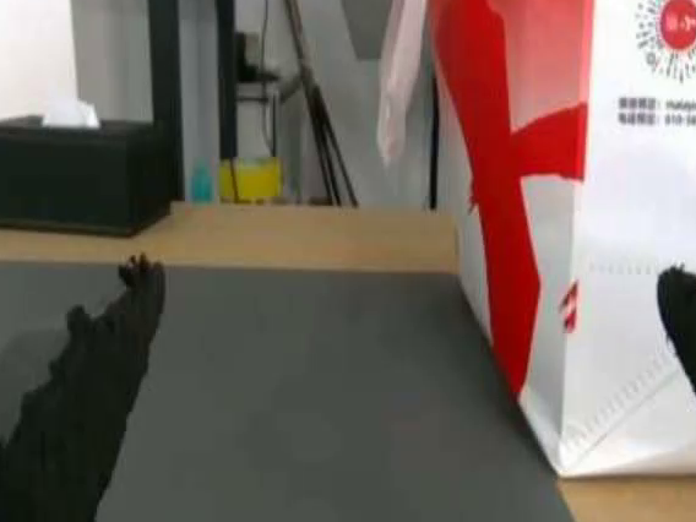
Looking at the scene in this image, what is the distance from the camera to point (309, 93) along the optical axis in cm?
282.2

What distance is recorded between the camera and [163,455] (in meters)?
0.37

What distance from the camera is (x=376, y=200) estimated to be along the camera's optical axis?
122.93 inches

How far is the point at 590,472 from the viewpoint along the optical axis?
0.35 meters

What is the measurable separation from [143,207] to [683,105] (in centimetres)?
61.6

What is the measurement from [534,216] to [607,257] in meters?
0.04

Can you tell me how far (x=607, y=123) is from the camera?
31.9cm

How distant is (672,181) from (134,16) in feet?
3.16

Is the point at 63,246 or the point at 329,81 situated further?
the point at 329,81

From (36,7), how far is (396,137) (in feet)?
2.22

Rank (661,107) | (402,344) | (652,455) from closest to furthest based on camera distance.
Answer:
(661,107) → (652,455) → (402,344)

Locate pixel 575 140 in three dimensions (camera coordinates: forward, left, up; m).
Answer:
(0.324, -0.124, 0.049)

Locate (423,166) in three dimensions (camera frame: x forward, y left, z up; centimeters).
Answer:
(305.7, -38.9, 36.3)

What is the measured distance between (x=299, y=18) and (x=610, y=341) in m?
2.74

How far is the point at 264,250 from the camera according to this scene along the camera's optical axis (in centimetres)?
70.8

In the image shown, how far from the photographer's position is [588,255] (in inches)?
12.94

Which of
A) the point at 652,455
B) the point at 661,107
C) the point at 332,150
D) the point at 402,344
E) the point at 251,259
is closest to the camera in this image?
the point at 661,107

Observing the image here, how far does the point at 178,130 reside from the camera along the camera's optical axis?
1034mm

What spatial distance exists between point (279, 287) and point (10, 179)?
14.51 inches

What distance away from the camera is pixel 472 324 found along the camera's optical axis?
53.9cm

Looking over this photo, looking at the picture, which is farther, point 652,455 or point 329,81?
point 329,81

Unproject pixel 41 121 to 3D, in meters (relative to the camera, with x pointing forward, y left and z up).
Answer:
(0.784, 0.395, 0.134)

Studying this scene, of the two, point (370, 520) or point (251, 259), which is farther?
point (251, 259)
